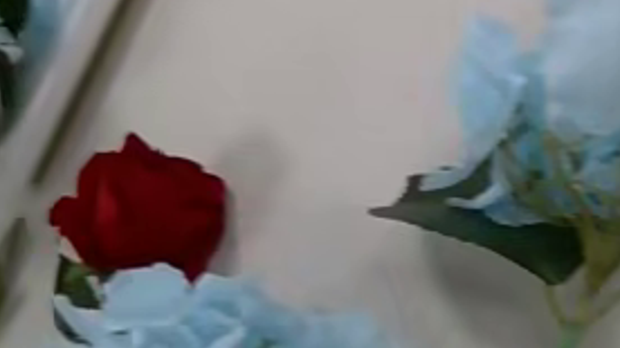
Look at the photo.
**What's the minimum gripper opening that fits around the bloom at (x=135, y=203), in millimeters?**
79 millimeters

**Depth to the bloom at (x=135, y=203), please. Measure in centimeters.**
44.9 centimeters

